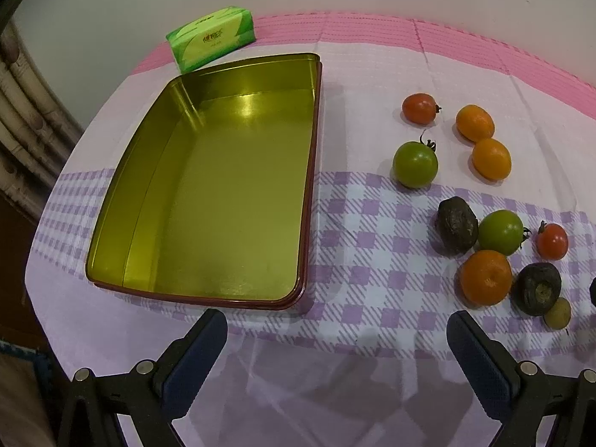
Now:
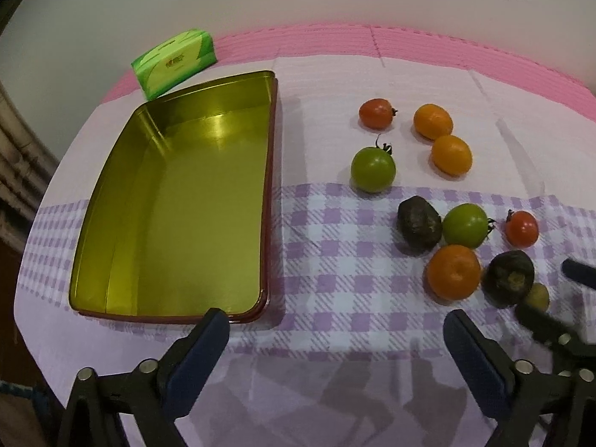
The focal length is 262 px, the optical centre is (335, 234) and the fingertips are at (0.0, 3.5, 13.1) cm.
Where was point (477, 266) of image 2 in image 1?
[509, 274]
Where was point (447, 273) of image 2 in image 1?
[480, 278]
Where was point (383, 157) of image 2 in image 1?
[426, 153]
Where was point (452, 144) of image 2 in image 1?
[493, 148]
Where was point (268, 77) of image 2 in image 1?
[312, 60]
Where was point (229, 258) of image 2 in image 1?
[260, 240]
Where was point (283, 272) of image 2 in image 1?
[316, 259]
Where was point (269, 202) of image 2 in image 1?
[311, 188]
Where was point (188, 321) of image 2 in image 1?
[209, 302]
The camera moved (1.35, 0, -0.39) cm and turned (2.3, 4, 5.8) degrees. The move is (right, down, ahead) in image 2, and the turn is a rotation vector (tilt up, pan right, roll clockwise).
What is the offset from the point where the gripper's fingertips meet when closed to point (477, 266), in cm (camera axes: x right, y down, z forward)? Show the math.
Same point in image 1: (509, 274)
Lens distortion: too large to triangulate
Depth ≈ 15.4 cm
Right of the camera ≈ 9.4 cm
Down from the camera ≈ 2.1 cm
From the fingertips = (right, down, depth) - fingertips = (9.4, 2.1, 15.4) - (0.0, 3.5, 13.1) = (9.4, -1.4, 2.3) cm
Is that point where the fingertips would close? no
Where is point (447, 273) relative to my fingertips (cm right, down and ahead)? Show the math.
Same point in image 1: (480, 278)
Lens distortion: too large to triangulate
Depth ≈ 15.5 cm
Right of the camera ≈ 7.2 cm
Down from the camera ≈ 2.5 cm
From the fingertips = (right, down, depth) - fingertips = (7.2, 2.5, 15.5) - (0.0, 3.5, 13.1) = (7.2, -1.0, 2.4) cm
Is that point where the fingertips would close? no
